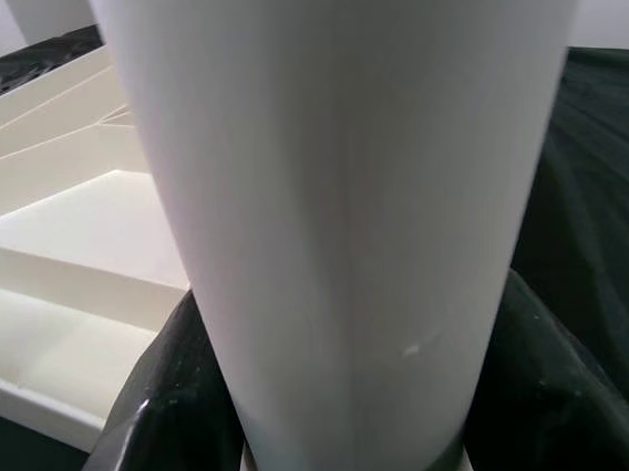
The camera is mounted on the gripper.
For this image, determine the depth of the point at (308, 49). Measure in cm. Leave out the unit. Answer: 4.5
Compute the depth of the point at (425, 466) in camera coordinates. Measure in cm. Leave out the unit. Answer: 6.1
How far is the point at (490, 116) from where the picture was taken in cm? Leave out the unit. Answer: 5.1
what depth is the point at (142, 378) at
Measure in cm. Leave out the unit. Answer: 5.9
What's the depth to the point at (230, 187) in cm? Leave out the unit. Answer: 5.4
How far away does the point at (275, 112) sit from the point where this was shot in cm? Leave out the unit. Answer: 4.8
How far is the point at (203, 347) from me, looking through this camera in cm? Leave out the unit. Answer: 6.1
